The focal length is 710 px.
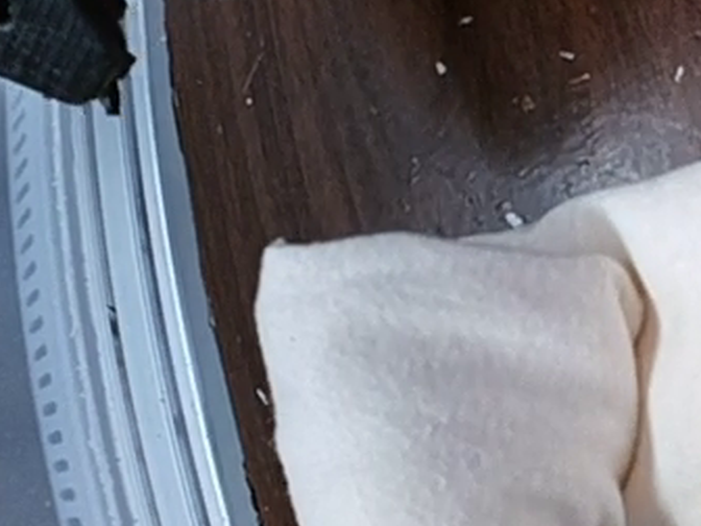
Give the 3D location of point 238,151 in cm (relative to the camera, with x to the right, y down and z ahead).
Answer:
(-2.7, -2.6, 16.7)

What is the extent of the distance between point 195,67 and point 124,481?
128 millimetres

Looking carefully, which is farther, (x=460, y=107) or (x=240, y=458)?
(x=240, y=458)

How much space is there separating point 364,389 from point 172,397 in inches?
4.82

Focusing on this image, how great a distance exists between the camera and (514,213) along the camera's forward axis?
0.11m

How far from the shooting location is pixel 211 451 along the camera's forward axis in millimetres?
178

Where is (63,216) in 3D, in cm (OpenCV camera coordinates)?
(-10.2, -1.6, 23.8)

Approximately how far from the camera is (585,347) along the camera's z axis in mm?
86

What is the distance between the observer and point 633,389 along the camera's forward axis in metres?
0.09

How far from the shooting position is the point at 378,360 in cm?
8.3

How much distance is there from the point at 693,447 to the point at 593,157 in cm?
4.4

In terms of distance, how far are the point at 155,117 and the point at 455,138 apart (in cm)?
11.1

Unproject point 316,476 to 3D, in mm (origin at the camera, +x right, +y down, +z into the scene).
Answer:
(-4, 25, 82)

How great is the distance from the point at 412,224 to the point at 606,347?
0.160ft

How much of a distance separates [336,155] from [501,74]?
0.04 metres

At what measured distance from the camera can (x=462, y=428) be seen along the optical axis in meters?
0.08

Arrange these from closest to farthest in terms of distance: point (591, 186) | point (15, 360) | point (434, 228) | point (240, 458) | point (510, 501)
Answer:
point (510, 501), point (591, 186), point (434, 228), point (240, 458), point (15, 360)

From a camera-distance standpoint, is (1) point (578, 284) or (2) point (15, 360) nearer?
(1) point (578, 284)

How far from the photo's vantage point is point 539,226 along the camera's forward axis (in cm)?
9.6

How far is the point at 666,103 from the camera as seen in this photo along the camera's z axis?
0.09 m

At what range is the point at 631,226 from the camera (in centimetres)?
9.1

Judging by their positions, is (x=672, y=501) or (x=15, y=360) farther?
(x=15, y=360)

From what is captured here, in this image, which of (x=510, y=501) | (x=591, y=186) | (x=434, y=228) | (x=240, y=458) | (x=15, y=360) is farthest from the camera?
(x=15, y=360)
